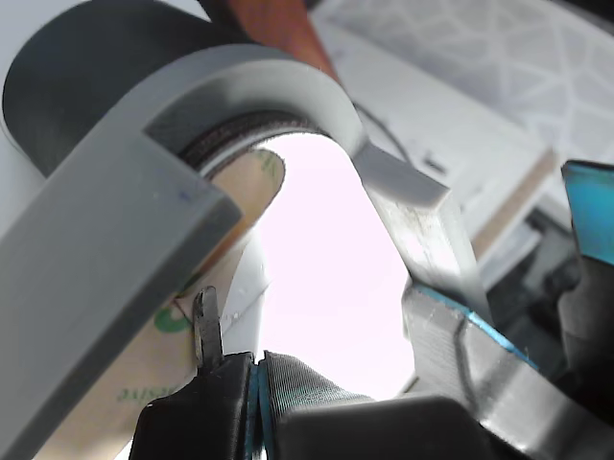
Is the spot at x=531, y=31 nearer to the point the photo was taken from than the spot at x=99, y=77? Answer yes or no. Answer: No.
The spot at x=140, y=312 — depth? Answer: Approximately 0.08 m.
camera to the spot at x=518, y=27 distance pls Answer: Around 2.22 m.
